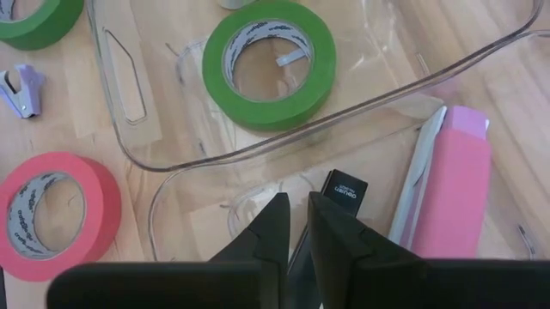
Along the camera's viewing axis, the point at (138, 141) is 28.5 cm out.
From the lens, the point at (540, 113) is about 23.6 cm away.
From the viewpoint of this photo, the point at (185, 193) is 26.7 cm away.
